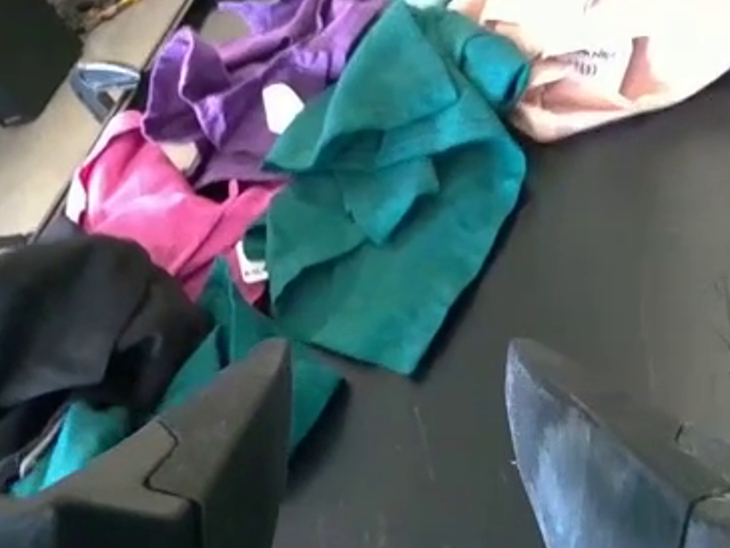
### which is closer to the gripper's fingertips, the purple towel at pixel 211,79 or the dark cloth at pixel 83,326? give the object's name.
The dark cloth.

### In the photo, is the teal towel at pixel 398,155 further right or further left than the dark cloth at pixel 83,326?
Right.

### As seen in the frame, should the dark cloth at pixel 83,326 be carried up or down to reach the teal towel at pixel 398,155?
Up.

